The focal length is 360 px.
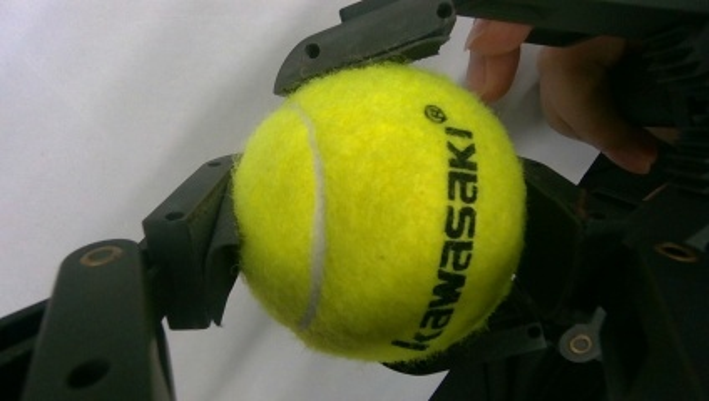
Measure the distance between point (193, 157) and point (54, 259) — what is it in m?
0.068

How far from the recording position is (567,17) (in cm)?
7.3

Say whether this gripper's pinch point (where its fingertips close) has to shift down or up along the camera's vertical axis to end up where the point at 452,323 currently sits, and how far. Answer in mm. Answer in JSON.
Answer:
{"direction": "down", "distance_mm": 25}

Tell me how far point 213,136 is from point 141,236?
51mm

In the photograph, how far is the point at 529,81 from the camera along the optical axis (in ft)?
0.570

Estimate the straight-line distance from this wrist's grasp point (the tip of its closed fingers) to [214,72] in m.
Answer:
0.086

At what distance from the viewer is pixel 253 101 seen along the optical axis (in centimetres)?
15.0

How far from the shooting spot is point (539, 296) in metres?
0.069

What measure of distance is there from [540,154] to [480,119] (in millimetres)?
141

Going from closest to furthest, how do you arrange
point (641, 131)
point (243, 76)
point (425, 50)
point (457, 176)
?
point (457, 176) < point (425, 50) < point (641, 131) < point (243, 76)

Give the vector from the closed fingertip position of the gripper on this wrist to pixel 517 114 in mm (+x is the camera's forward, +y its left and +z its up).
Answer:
(68, -74, 37)

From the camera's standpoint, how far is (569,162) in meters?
0.184

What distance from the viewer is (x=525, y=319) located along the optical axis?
0.072 m

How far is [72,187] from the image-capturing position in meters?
0.141

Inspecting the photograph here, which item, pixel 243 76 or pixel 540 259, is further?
pixel 243 76

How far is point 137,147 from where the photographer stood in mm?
144

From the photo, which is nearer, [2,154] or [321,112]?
[321,112]

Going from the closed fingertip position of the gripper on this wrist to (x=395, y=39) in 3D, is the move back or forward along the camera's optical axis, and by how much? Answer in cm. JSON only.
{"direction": "back", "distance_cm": 2.9}

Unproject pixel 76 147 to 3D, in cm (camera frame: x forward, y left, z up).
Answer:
(14.0, 10.8, 2.1)

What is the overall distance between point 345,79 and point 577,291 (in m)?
0.054

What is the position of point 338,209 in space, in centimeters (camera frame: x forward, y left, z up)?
(5.3, 0.2, -0.1)

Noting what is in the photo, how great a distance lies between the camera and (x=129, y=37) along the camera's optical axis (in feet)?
0.453

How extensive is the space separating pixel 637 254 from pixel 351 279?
0.043m

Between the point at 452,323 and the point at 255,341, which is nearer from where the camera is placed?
the point at 452,323

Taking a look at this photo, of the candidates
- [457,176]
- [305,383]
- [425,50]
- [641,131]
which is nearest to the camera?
[457,176]

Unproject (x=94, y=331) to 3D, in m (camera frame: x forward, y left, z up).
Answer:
(0.043, 0.031, -0.016)
